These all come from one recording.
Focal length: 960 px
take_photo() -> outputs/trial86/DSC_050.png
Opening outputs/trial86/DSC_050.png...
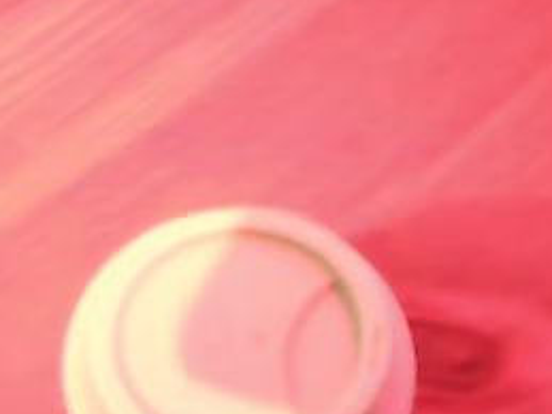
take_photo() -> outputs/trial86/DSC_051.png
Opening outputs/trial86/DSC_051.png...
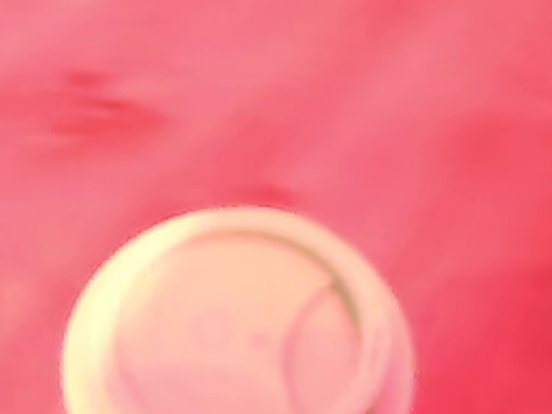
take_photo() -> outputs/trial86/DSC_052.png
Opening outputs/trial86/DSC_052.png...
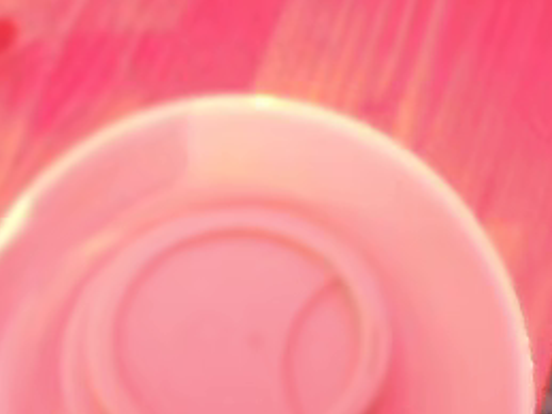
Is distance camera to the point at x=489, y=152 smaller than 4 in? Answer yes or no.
No

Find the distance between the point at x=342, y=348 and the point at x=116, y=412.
0.9 in

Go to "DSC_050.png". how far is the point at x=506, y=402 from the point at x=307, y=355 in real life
2.8 in

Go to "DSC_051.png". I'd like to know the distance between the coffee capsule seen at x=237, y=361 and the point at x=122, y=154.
11.8 in

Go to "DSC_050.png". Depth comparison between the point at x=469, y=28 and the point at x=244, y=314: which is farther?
The point at x=469, y=28

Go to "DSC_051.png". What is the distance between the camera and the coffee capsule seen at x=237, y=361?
3.6 in

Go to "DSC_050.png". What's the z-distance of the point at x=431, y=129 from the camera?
7.4 in

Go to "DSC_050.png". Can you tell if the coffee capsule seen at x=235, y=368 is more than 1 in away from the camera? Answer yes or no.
Yes

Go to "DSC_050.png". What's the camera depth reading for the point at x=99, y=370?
3.5 in

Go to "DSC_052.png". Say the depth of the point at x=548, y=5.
9.6 in

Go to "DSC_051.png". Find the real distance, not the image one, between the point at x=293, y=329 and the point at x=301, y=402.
0.3 in

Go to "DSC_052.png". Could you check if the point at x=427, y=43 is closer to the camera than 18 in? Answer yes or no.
Yes

